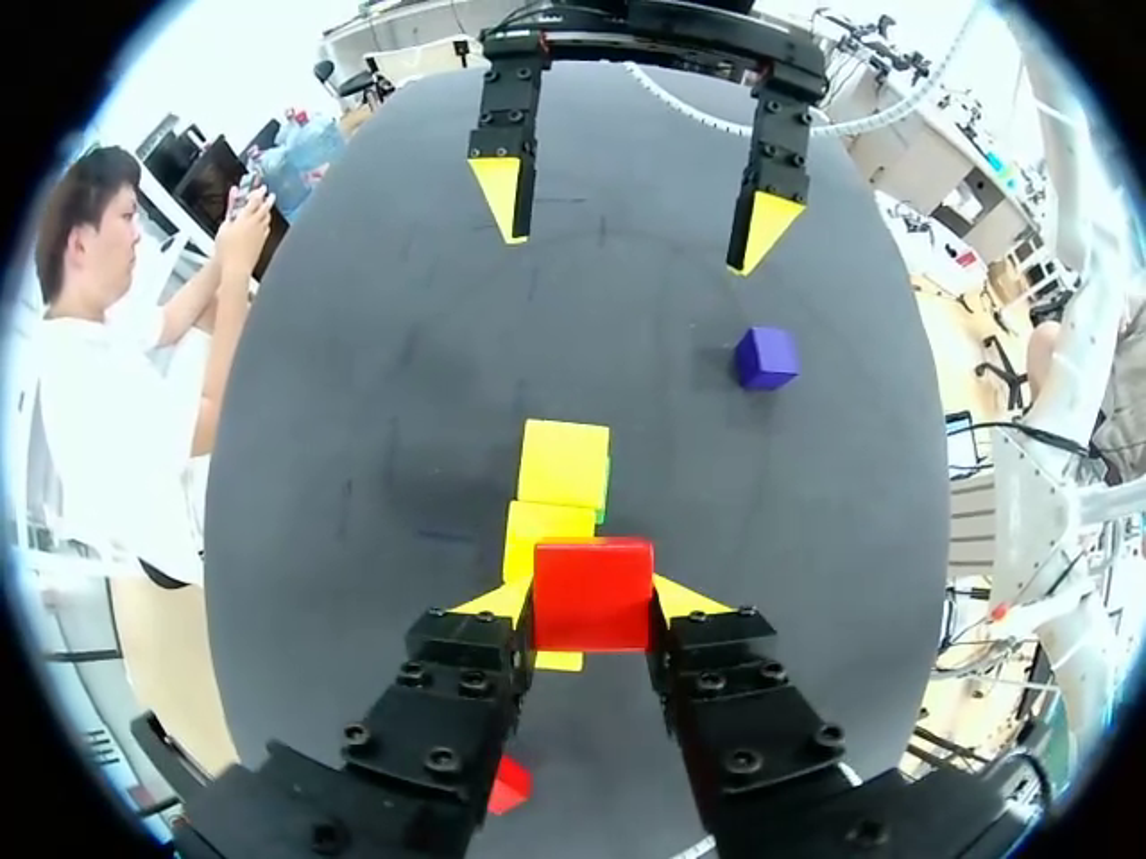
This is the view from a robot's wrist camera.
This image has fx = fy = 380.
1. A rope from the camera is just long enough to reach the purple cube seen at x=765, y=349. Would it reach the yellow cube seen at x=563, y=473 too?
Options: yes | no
yes
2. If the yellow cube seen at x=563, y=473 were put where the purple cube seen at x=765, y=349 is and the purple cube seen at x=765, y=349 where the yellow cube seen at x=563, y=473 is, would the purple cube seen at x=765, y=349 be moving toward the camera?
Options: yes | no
yes
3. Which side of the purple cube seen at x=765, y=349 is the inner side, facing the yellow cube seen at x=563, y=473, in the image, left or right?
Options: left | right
left
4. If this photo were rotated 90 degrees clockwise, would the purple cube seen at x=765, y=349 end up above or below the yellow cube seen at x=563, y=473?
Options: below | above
below
